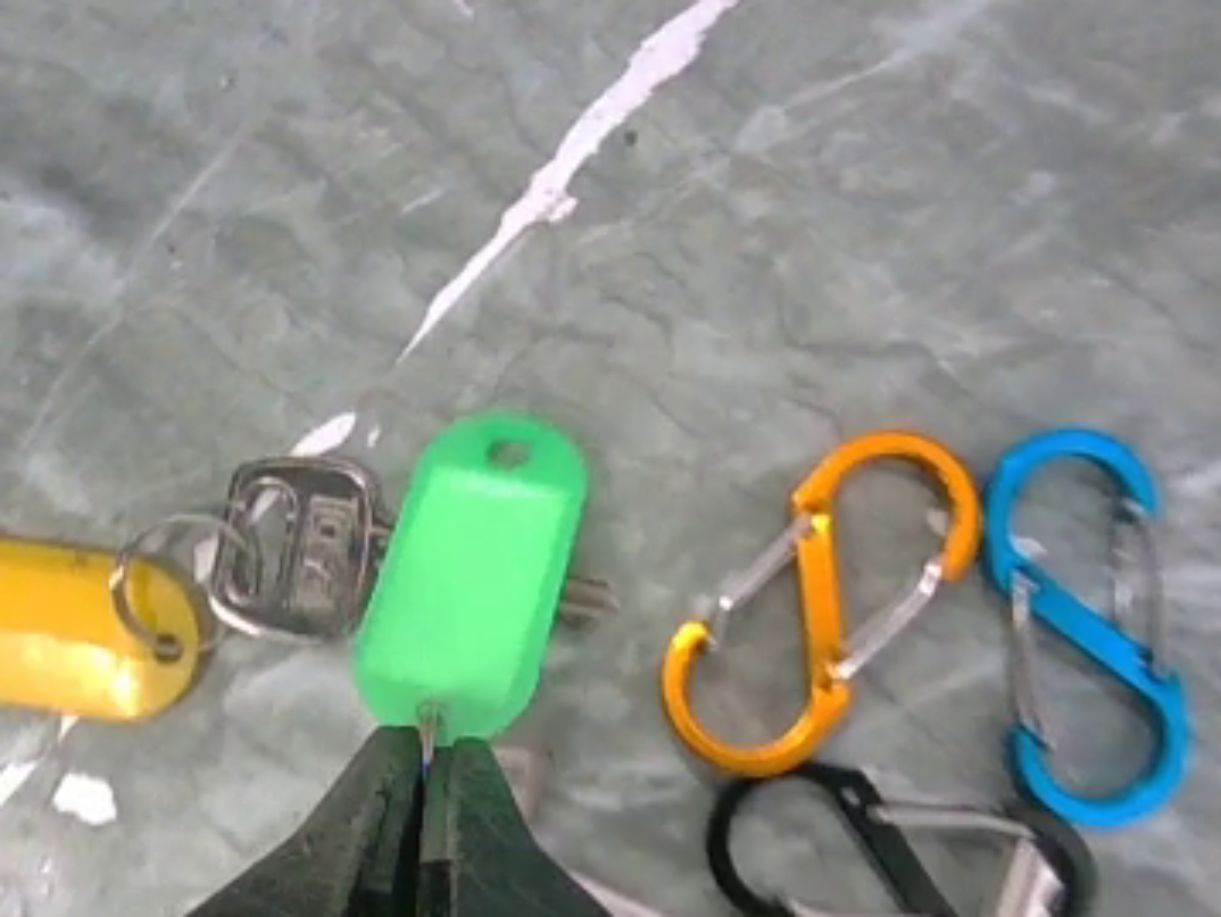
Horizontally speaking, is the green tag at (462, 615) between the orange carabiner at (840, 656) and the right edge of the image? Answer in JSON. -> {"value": "no"}
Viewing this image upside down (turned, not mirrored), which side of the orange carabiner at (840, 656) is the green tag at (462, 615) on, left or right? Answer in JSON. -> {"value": "right"}
